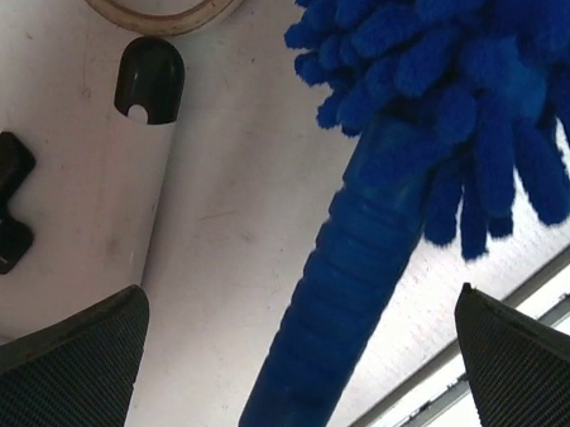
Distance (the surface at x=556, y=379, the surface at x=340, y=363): 2 inches.
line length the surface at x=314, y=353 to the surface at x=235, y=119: 5 inches.
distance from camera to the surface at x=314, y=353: 5 inches.
